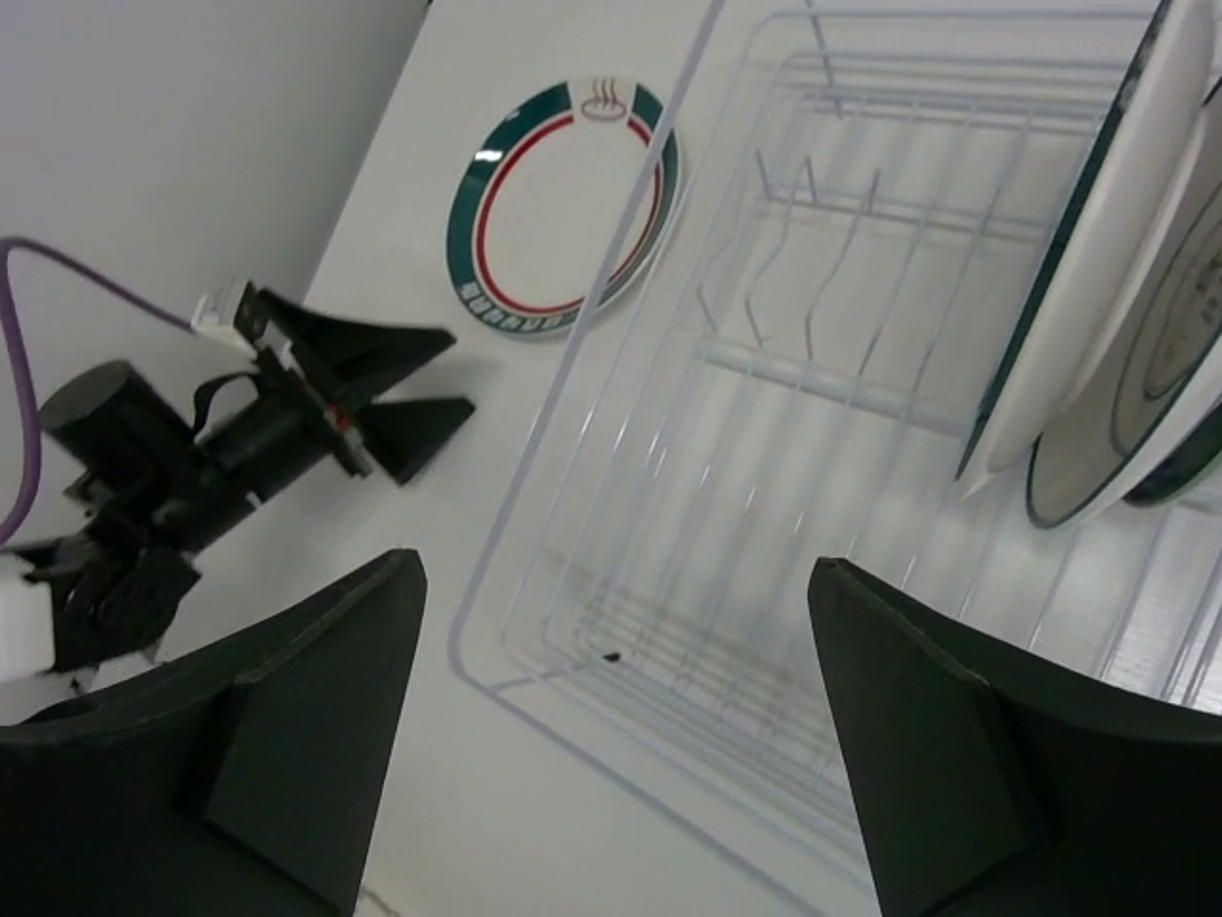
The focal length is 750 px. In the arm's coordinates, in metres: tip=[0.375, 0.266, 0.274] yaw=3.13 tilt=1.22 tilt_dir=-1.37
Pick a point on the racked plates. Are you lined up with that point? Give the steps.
Racked plates: pixel (1117, 287)
Going straight down, the gripper lands at: (890, 654)
Gap right in the image ≈ 0.110 m
Gap up in the image ≈ 0.100 m
Image right, in the arm's axes = (cos(yaw), sin(yaw)) = (cos(3.13), sin(3.13)) = (-1.000, 0.012)
Image up, in the arm's axes = (-sin(yaw), cos(yaw)) = (-0.012, -1.000)
Move = gap right · image right + gap up · image up = 0.110 · (-1.000, 0.012) + 0.100 · (-0.012, -1.000) = (-0.111, -0.099) m
Target = tip + move = (0.375, 0.266) + (-0.111, -0.099) = (0.264, 0.167) m
Length of the move = √((-0.111)² + (-0.099)²) = 0.149 m
Lined up (within 0.02 m)? 0.149 ≥ 0.02, so no
